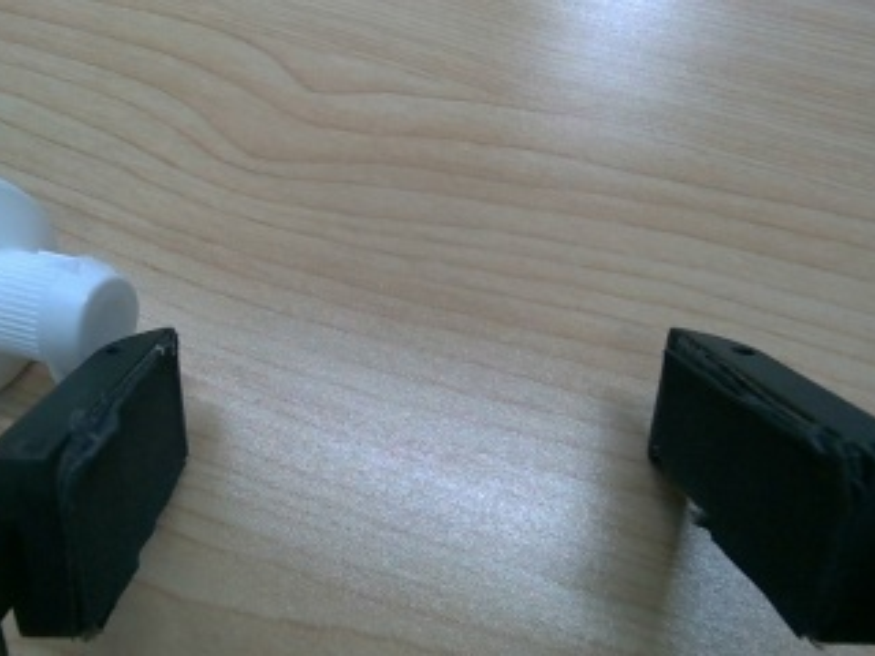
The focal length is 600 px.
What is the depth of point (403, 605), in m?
0.092
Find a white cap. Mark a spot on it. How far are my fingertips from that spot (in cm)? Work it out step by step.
Where the fingertips would meet: pixel (412, 362), depth ≈ 11.2 cm
White cap: pixel (53, 302), depth ≈ 8.4 cm
Ahead = object depth - fingertip depth = 8.4 - 11.2 = -2.8 cm
Right of the fingertips ≈ -5.3 cm
Down from the fingertips ≈ -1.0 cm
Distance = √(ahead² + right² + down²) = √((-2.8)² + (-5.3)² + (-1.0)²) = 6.1 cm
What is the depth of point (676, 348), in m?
0.083
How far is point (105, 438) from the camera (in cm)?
6.4
